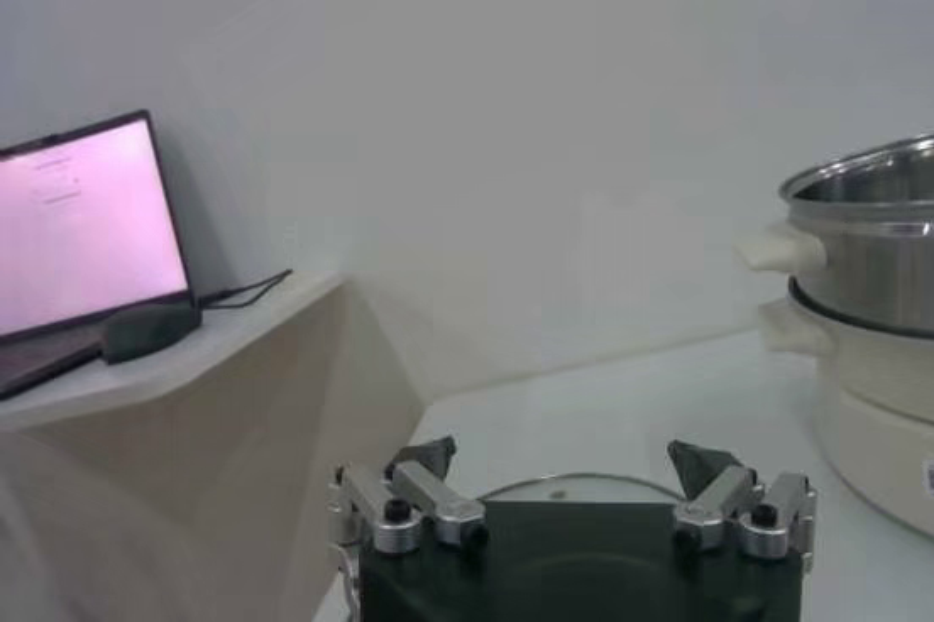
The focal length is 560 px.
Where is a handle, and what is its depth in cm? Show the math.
Location: (784, 250)
Opposite edges: (735, 247), (823, 247)
Size in pixels = 823 - 735 = 88 px
Actual size: about 5.8 cm
Depth = focal length * actual size / size in pixels = 560 * 5.8 / 88 = 36.9 cm
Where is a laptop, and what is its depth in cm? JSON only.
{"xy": [92, 257], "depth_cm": 69.6}
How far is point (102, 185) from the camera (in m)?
0.682
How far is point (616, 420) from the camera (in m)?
0.597
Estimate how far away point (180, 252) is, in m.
0.687
